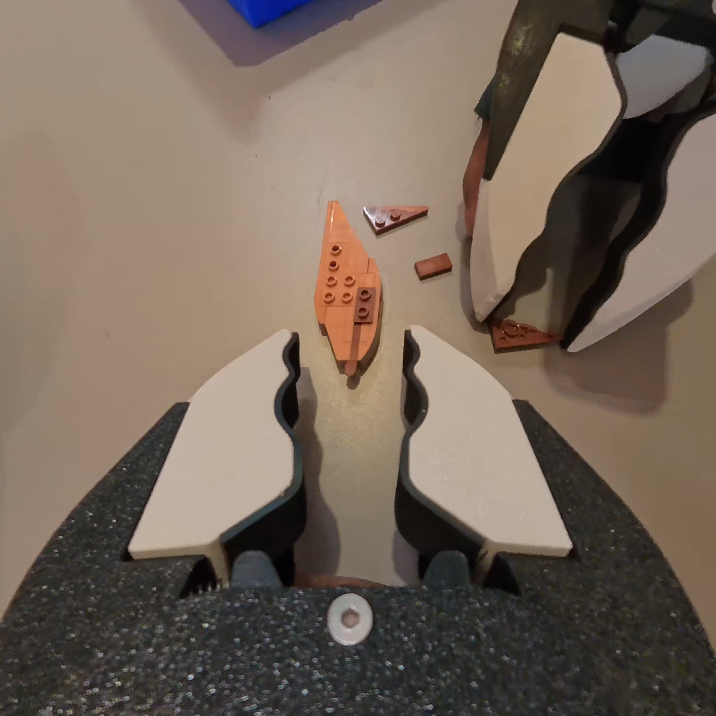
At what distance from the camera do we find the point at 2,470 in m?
0.154

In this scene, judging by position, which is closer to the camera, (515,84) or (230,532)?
(230,532)

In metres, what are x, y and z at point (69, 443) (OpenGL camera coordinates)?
(-0.121, -0.035, -0.157)

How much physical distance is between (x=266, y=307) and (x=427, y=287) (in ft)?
0.244

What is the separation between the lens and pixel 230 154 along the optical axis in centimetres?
20.4

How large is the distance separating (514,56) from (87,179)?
21.0cm

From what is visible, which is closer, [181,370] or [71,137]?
[181,370]

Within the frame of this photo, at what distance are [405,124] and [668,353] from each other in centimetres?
16.8

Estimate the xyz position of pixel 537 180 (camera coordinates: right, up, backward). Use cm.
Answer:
(5.9, 5.9, -12.7)

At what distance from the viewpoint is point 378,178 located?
196 mm

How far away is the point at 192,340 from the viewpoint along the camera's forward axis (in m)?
0.170

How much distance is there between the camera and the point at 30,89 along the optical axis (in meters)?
0.224

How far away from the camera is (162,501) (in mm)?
69

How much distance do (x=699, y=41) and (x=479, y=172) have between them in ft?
0.266

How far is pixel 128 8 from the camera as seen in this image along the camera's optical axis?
0.245 meters

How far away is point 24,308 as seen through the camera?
0.178 m

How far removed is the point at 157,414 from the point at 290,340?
0.083m

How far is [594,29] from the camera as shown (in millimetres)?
107

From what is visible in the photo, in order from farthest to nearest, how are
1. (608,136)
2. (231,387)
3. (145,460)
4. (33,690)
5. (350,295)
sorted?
(350,295)
(608,136)
(231,387)
(145,460)
(33,690)

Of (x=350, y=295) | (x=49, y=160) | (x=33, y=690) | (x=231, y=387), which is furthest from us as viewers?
(x=49, y=160)

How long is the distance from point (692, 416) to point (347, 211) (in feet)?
0.567

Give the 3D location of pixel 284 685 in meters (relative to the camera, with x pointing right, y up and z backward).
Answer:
(-0.009, -0.038, -0.044)

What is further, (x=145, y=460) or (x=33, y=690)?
(x=145, y=460)
